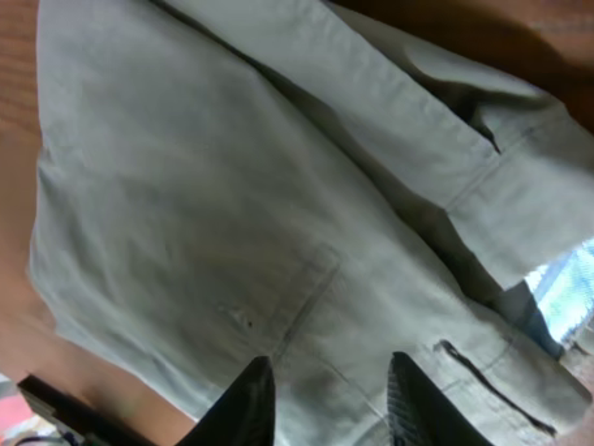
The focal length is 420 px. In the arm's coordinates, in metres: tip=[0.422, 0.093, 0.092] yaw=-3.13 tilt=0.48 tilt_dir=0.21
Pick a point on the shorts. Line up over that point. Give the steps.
Shorts: at (214, 196)
Spot straight below the gripper: (437, 218)
Offset right in the picture ≈ -0.113 m
Offset up in the picture ≈ -0.014 m (measured parallel to the ground, though from here the point appears above the landing spot)
Picture right, in the arm's axes = (cos(yaw), sin(yaw)) = (cos(-3.13), sin(-3.13)) = (-1.000, -0.012)
Picture up, in the arm's axes = (-sin(yaw), cos(yaw)) = (0.012, -1.000)
Move = offset right × picture right + offset up × picture up = -0.113 × (-1.000, -0.012) + (-0.014) × (0.012, -1.000) = (0.113, 0.015) m
Goal = tip + move = (0.422, 0.093) + (0.113, 0.015) = (0.535, 0.108) m
Distance to move = √(0.113² + 0.015²) = 0.114 m
Lined up before moving (within 0.02 m)? 0.114 ≥ 0.02, so no
